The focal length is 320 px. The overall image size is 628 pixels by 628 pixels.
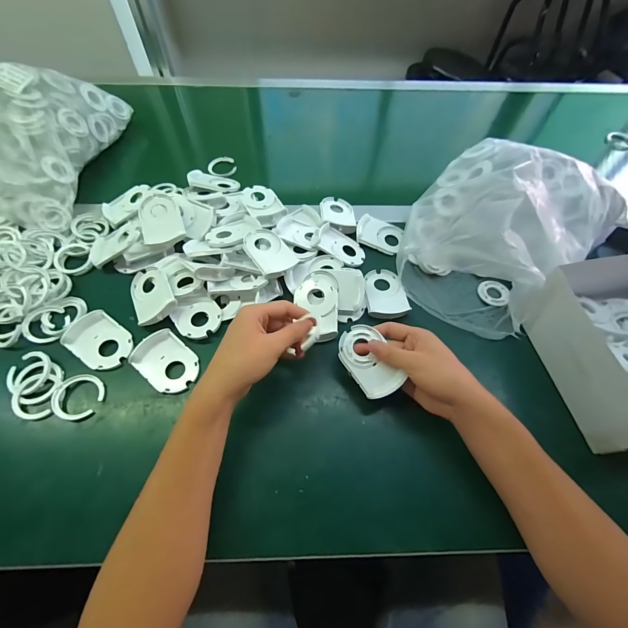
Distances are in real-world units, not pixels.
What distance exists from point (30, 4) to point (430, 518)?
8.721 ft

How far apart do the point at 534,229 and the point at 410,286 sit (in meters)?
0.165

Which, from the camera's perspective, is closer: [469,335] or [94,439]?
[94,439]

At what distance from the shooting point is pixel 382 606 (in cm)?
47.4

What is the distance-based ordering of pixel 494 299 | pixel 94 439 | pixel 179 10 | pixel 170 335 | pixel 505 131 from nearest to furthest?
1. pixel 94 439
2. pixel 170 335
3. pixel 494 299
4. pixel 179 10
5. pixel 505 131

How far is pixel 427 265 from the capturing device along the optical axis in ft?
1.538

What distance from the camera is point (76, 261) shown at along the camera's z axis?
47.5cm

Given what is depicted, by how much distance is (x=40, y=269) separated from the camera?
448 millimetres

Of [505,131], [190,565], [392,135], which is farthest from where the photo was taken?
[392,135]

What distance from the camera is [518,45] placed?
4.379ft

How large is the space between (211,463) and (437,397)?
22.8 cm

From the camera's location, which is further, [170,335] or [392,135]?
[392,135]

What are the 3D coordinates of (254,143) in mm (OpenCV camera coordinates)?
(-383, -1104, 2046)

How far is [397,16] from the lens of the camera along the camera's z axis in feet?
5.351

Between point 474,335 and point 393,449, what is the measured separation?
195mm

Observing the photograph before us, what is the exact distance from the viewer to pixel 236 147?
1988 mm

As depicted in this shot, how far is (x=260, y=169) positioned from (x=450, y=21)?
1.279m

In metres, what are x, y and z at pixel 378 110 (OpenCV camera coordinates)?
(0.424, -1.335, 2.070)

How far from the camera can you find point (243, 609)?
1.461 ft

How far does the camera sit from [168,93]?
2.680 ft

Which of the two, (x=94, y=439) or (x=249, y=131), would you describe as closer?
(x=94, y=439)

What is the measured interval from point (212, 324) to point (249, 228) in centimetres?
16.3

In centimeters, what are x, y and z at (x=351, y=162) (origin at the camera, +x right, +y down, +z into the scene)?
(28.4, -114.9, 240.0)
